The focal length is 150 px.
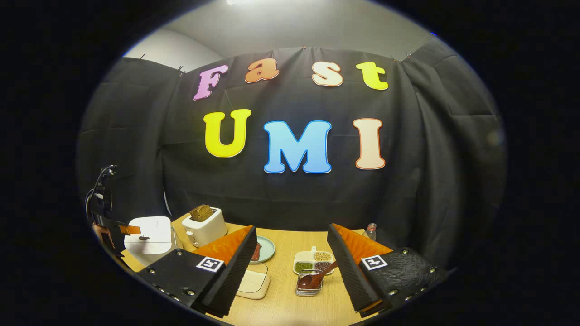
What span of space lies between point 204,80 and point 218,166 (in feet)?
2.227

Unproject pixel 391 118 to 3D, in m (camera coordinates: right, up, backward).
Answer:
(0.622, 0.337, -0.697)

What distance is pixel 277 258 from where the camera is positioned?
0.488 metres

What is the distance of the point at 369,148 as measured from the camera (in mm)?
708

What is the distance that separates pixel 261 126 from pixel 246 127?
0.088 meters

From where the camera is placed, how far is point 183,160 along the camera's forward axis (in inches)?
28.79

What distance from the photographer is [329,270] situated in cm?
27.9

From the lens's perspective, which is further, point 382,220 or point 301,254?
point 382,220

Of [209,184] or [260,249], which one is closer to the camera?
[260,249]

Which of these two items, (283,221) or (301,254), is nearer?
(301,254)

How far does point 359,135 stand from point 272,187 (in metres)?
0.570

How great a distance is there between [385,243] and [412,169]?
0.593 meters

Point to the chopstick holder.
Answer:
[306, 292]

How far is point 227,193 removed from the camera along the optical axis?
772 mm

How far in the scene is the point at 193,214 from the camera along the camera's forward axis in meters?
0.489

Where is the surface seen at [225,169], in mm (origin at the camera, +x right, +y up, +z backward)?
(-368, -21, -763)

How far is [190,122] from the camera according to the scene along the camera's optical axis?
0.704 meters

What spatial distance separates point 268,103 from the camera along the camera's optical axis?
736 mm
